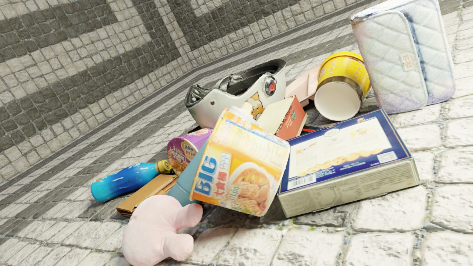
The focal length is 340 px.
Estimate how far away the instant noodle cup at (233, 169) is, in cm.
51.5
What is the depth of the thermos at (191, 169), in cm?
62.3
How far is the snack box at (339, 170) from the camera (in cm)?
52.4
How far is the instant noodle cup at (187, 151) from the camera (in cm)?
77.6
